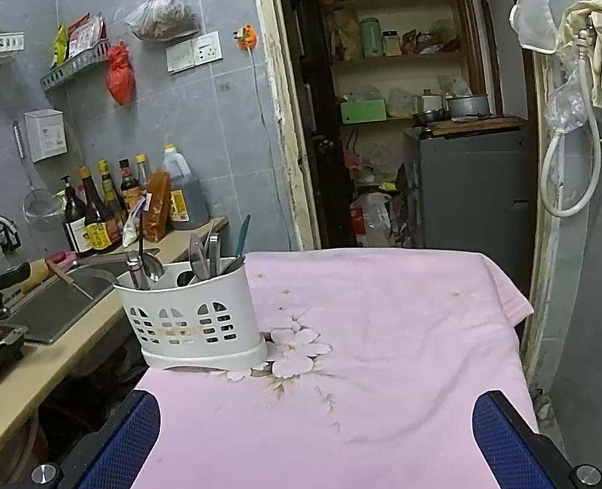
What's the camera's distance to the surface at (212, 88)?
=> About 94.9 centimeters
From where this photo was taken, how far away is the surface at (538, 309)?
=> About 97.2 centimeters
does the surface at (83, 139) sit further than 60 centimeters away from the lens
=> Yes
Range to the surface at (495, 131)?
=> About 115.5 centimeters
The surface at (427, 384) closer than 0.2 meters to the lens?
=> No
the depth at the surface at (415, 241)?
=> About 168.6 centimeters
